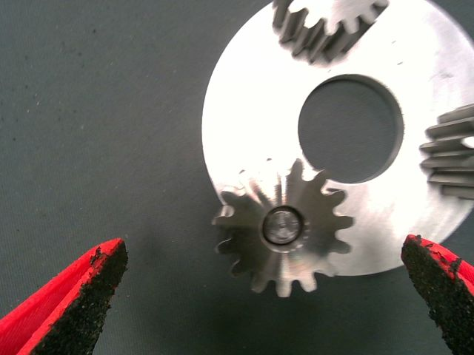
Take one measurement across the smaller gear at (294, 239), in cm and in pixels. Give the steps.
Real span ~ 4.4 cm
Endpoints: (243, 188), (330, 275)
Span in pixels = sqrt((330 - 243)**2 + (275 - 188)**2) = 123 px
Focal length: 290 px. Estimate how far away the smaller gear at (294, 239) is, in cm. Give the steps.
Distance from the camera = focal length * real span / span in pixels = 290 * 4.4 / 123 = 10.4 cm
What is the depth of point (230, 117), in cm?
13.0
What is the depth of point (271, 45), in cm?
12.9
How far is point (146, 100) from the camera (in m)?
0.135
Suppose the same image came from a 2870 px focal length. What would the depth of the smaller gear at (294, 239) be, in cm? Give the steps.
Distance from the camera = focal length * real span / span in pixels = 2870 * 4.4 / 123 = 102.7 cm
